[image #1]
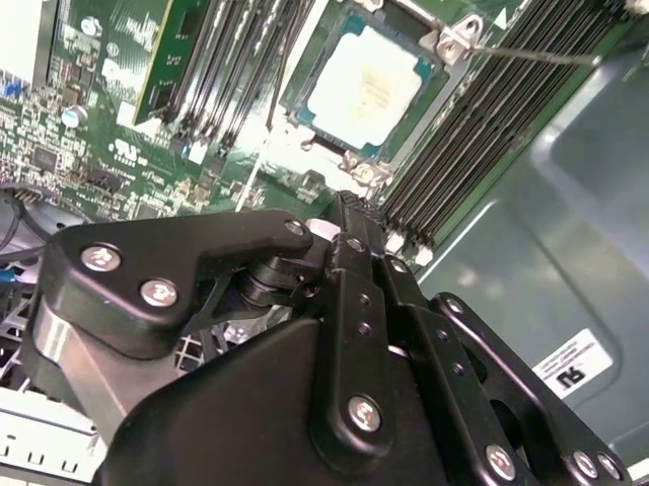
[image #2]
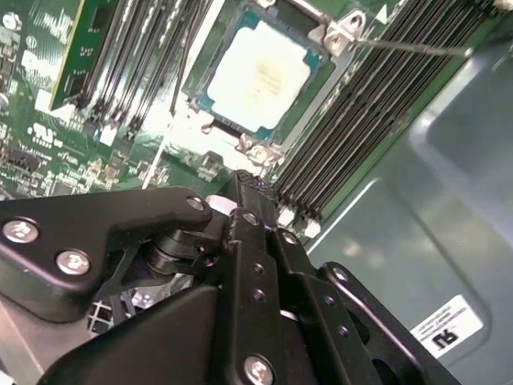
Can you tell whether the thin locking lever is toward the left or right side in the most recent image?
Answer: Right
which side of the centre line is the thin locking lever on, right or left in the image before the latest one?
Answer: Right
